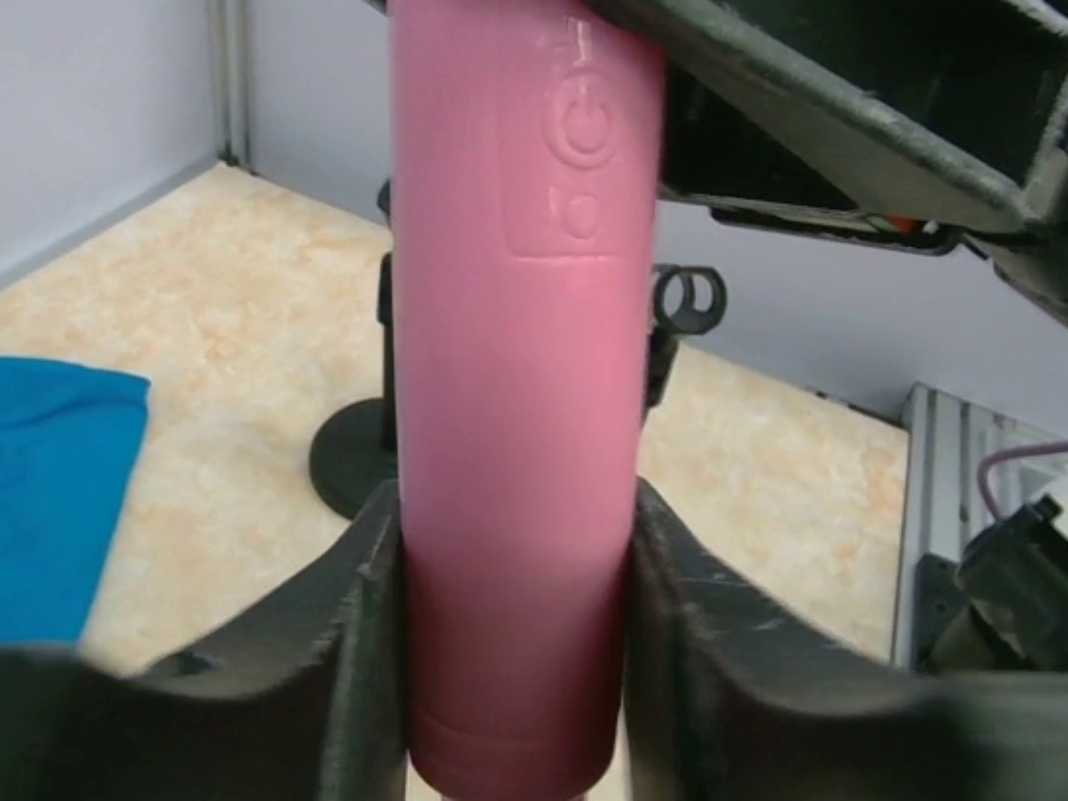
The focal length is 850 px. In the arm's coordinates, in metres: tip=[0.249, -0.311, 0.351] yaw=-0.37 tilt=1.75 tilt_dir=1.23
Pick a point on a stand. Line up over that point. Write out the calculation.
Stand: at (351, 453)
Going straight down, the gripper lands: below the image
Gap right in the image ≈ -0.071 m
Gap up in the image ≈ 0.315 m
Image right, in the arm's axes = (cos(yaw), sin(yaw)) = (cos(-0.37), sin(-0.37)) = (0.932, -0.362)
Image up, in the arm's axes = (-sin(yaw), cos(yaw)) = (0.362, 0.932)
Move = gap right × image right + gap up × image up = -0.071 × (0.932, -0.362) + 0.315 × (0.362, 0.932) = (0.048, 0.319) m
Target = tip + move = (0.249, -0.311) + (0.048, 0.319) = (0.297, 0.008) m
Distance to move = √(0.048² + 0.319²) = 0.323 m
Lined up already (within 0.02 m)? 0.323 ≥ 0.02, so no
